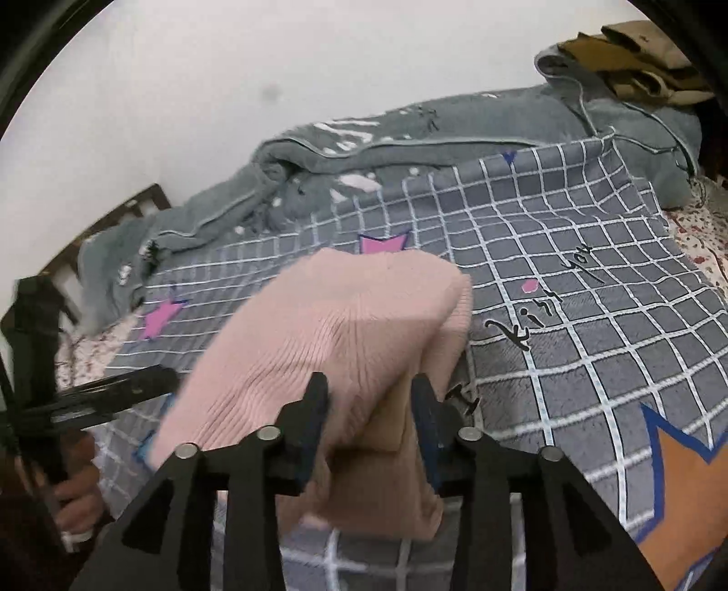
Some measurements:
[request] How far does the camera sit from the spot at x=179, y=337?
A: 38 cm
B: 25 cm
[reply] A
[request] Which has the larger distance to the camera, the spot at x=185, y=293 or the spot at x=462, y=439?
A: the spot at x=185, y=293
B: the spot at x=462, y=439
[reply] A
[request] From where the camera is, is the spot at x=168, y=282 the more distant one compared to the spot at x=295, y=425?
A: Yes
B: No
[reply] A
[request] How far back from the lens is the spot at x=604, y=297?
A: 18 cm
B: 5 cm
C: 12 cm
D: 8 cm
[reply] A
